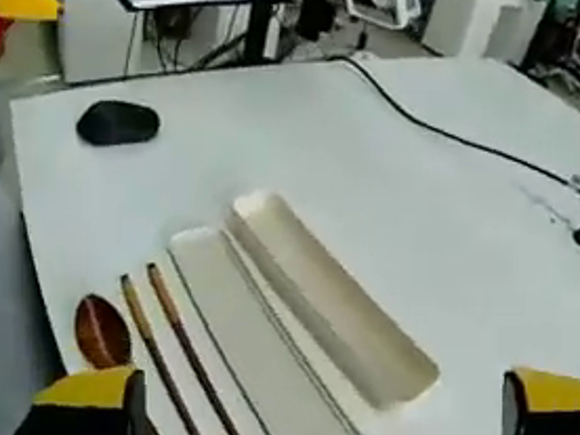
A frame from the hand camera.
If the robot must leave behind whichever item appears nearer the top of the photo, which of the brown wooden spoon at 101,328 or the white worktop at 503,257 does it take? Return JSON. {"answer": "the brown wooden spoon"}
If this photo were flipped left-to-right, would the white worktop at 503,257 appear to the right or left of the brown wooden spoon at 101,328? Return JSON. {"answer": "left"}
Relative to the white worktop at 503,257, does the brown wooden spoon at 101,328 belong to the foreground or the background of the shot? Return JSON. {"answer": "the foreground"}
With only the camera's flash as light, would the white worktop at 503,257 receive less flash light than the brown wooden spoon at 101,328? Return JSON. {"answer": "yes"}
Would a coin placed midway between the white worktop at 503,257 and the brown wooden spoon at 101,328 be on the left of the brown wooden spoon at 101,328 in the photo? Return JSON. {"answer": "no"}
If you slide a sheet of paper down over the printed photo from its top edge, which of the brown wooden spoon at 101,328 or the white worktop at 503,257 gets hidden first? Return JSON. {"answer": "the white worktop"}
